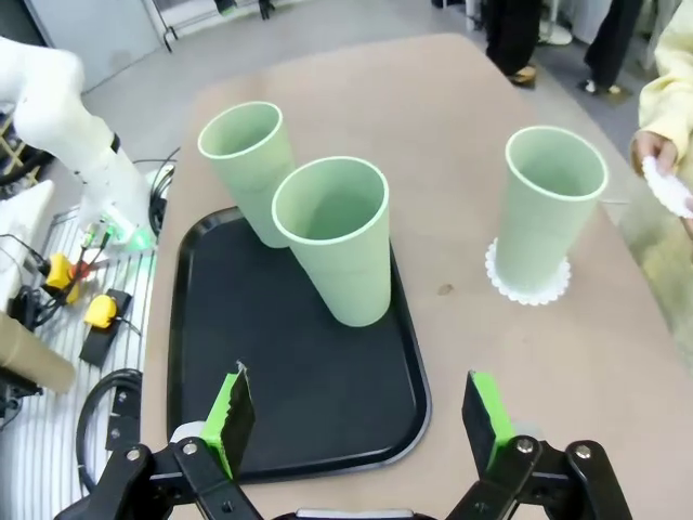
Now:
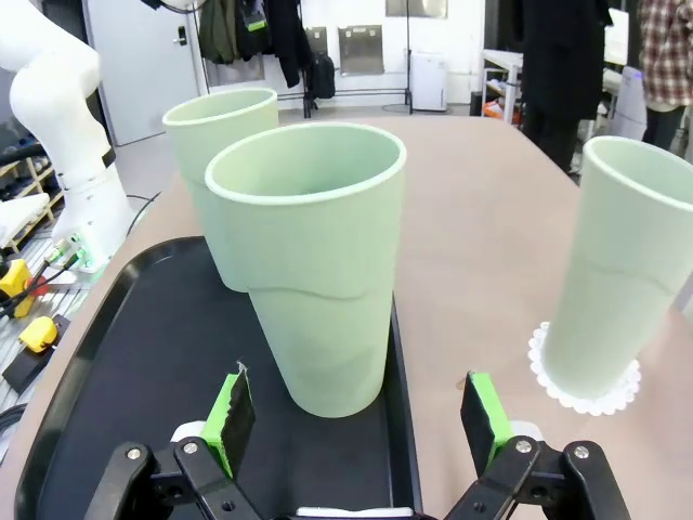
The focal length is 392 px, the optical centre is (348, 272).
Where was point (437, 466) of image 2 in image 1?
[432, 347]
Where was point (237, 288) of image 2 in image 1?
[276, 245]
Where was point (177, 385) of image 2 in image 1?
[255, 327]
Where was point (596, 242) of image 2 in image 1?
[512, 209]
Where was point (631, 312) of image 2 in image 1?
[542, 247]
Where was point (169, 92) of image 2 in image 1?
[120, 29]
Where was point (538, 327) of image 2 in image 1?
[492, 243]
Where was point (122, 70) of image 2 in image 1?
[68, 24]
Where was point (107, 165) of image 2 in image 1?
[116, 150]
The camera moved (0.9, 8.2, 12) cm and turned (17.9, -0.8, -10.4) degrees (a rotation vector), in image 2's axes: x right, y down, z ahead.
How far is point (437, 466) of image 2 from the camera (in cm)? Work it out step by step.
Match in image 1: (432, 347)
Lens distortion: too large to triangulate
Estimated depth ≈ 20.7 cm
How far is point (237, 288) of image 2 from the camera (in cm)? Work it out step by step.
Match in image 1: (276, 245)
Lens distortion: small
Without the rotation = (276, 245) rotated by (-17.9, 0.8, 10.4) degrees = (275, 356)
Disparity in y = 356 - 288 = 68 px
Pixels from centre = 356 - 272 = 84 px
Depth = (focal length × move down - pixels from centre × move ahead) / disparity = (392 × 8.2 - 84 × 12) / 68 = (3214.4 - 1008) / 68 = 2206.4 / 68 = 32.4 cm
